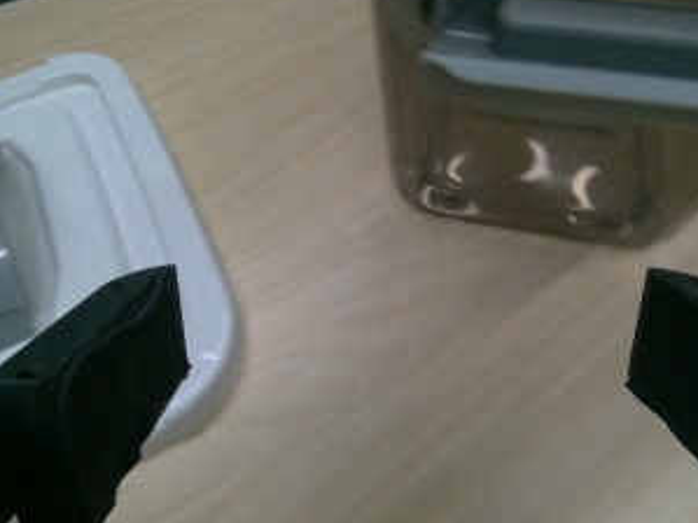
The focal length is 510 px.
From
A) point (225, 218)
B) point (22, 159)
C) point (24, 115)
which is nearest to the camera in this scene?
point (225, 218)

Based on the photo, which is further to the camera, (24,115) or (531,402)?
(24,115)

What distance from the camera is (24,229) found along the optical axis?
0.768ft

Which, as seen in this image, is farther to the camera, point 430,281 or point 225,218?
point 225,218

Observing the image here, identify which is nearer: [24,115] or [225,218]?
[225,218]

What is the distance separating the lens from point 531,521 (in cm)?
16.4

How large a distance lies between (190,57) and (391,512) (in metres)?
0.274

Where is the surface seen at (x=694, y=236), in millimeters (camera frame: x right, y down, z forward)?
(151, -11, 216)

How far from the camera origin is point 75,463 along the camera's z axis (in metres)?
0.063

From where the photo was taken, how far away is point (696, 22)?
108mm

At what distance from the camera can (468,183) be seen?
0.657 ft

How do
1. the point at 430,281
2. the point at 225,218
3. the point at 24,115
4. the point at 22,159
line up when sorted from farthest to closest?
the point at 24,115
the point at 22,159
the point at 225,218
the point at 430,281

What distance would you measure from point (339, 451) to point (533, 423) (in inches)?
2.77

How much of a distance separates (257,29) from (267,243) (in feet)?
0.541

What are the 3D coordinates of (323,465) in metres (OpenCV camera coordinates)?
(-0.009, 0.072, 0.179)

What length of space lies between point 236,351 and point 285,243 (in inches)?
2.11

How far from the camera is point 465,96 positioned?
11.9cm

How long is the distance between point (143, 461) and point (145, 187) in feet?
0.417

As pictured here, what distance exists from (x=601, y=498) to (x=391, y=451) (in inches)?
2.82

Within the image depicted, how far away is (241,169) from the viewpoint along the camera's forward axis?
256mm

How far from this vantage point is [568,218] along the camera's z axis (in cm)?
20.8

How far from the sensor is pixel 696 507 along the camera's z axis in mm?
162

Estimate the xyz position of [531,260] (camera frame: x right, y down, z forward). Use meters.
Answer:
(0.078, 0.000, 0.216)
